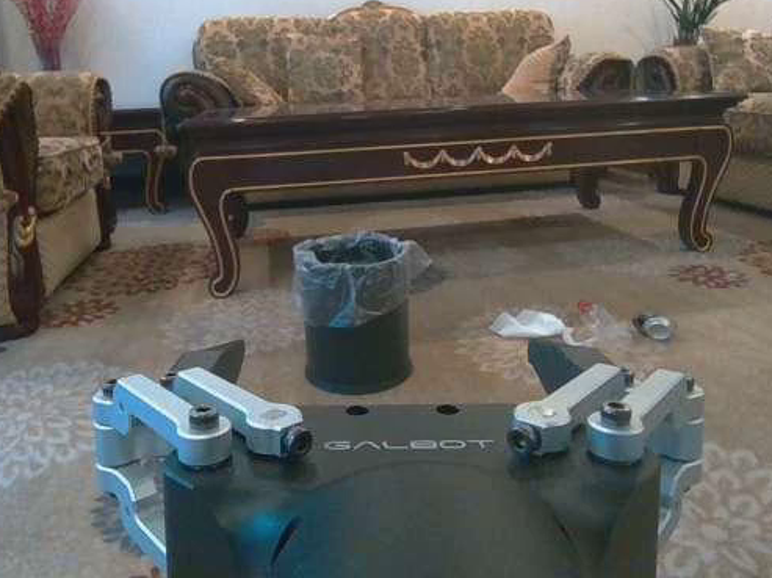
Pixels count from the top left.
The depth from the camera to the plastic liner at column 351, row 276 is 115.7 cm.
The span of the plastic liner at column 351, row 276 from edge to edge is 27.3 cm.
